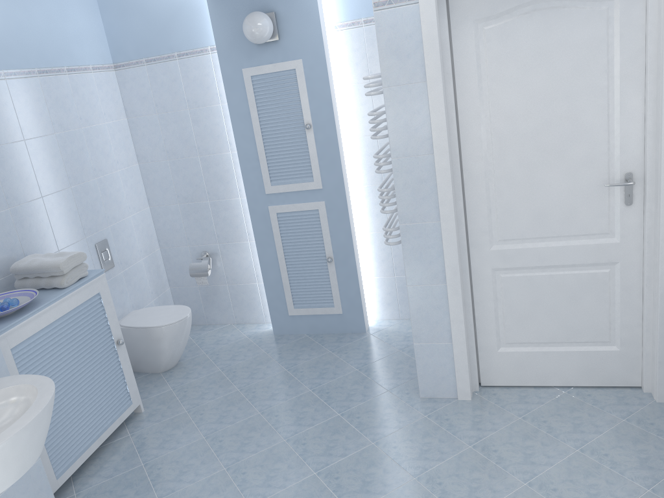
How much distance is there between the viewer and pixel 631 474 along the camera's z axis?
2.40 metres

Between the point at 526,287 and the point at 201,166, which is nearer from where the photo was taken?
the point at 526,287

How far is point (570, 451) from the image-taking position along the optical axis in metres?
2.59

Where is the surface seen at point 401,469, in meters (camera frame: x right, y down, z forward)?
(0.32, 1.02, 2.64)

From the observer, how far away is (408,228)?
2.87m

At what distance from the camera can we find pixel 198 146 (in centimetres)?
411

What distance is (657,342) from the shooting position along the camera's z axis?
2.74 metres

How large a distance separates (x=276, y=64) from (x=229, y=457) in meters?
2.30

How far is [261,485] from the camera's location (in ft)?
8.82

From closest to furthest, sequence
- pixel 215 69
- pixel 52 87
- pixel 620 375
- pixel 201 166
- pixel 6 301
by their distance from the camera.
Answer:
pixel 6 301 < pixel 620 375 < pixel 52 87 < pixel 215 69 < pixel 201 166

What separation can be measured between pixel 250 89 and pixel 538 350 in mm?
2319

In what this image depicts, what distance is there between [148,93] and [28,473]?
2.60 m

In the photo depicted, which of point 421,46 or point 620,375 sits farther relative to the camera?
point 620,375

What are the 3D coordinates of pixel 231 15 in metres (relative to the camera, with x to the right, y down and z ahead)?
(-0.62, -1.44, 3.54)

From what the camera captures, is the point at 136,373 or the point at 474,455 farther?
the point at 136,373

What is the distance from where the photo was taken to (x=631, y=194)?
8.71 ft

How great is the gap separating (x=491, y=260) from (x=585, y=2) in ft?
4.08

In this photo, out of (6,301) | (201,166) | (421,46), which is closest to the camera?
(421,46)

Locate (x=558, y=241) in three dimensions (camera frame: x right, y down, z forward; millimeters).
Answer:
(1113, -37, 2825)

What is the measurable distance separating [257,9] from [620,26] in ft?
6.69

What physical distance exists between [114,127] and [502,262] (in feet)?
9.16

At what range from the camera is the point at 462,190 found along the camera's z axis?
9.28 ft

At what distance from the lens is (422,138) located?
2707 mm
